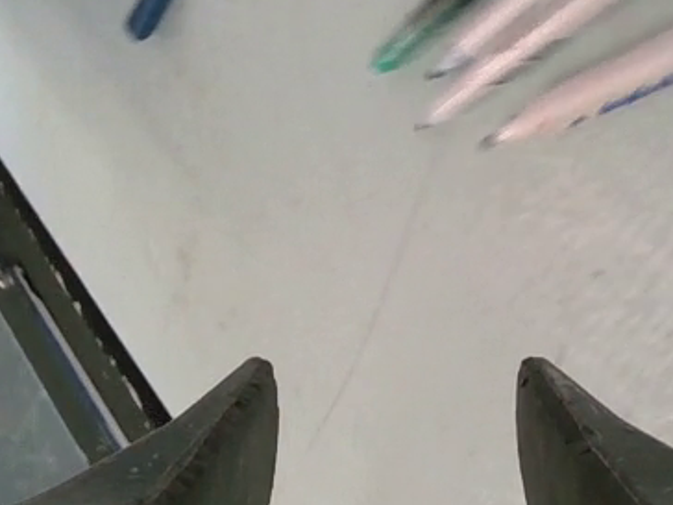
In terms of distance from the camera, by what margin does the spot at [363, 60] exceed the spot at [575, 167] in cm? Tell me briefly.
About 5.5 centimeters further away.

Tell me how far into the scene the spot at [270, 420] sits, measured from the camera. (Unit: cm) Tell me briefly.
The camera is 14.0 centimeters from the spot at [270, 420].

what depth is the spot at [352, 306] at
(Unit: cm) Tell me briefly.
Looks like 29.9 centimeters.

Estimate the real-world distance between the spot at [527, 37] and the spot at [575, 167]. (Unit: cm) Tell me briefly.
About 3.6 centimeters, straight-line.

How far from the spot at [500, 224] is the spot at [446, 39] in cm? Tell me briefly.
Somewhere around 5.6 centimeters.

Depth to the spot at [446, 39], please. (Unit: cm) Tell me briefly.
Roughly 23.1 centimeters from the viewpoint.

